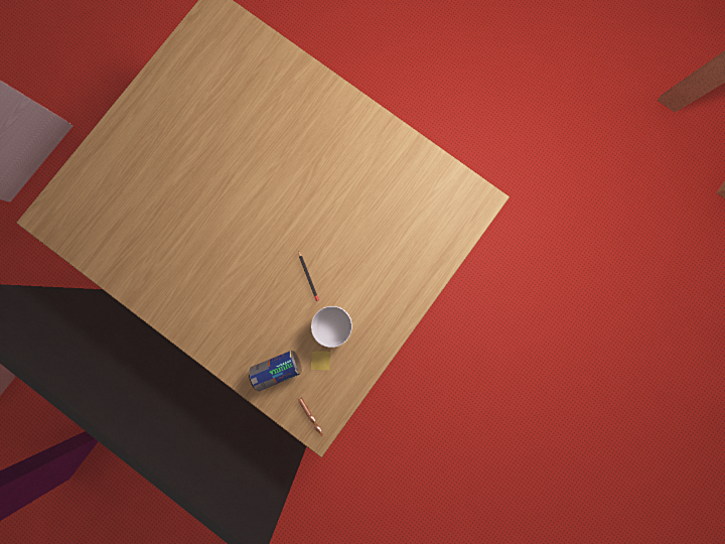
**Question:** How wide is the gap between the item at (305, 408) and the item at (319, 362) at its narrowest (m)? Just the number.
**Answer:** 0.076

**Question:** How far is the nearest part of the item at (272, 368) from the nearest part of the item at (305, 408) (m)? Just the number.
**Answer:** 0.064

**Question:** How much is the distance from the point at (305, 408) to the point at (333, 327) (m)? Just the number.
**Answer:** 0.222

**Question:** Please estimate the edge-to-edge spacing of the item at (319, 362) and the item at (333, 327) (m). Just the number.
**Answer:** 0.024

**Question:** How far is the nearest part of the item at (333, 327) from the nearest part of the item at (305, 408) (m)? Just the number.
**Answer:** 0.160

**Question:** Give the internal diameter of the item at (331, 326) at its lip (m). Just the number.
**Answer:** 0.100

